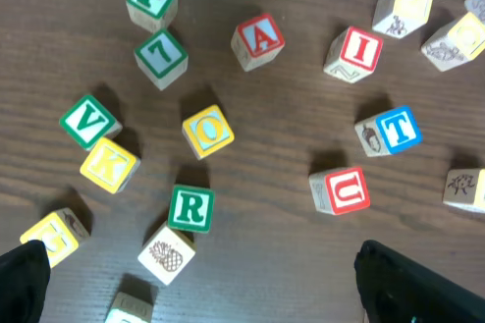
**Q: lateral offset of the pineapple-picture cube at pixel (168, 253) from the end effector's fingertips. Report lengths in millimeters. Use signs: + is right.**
-21

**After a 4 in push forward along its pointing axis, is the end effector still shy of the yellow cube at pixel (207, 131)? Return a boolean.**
true

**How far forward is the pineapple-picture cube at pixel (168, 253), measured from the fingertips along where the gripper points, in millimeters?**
95

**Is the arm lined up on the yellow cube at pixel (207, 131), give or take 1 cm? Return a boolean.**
false

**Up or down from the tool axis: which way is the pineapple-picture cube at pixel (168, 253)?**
down

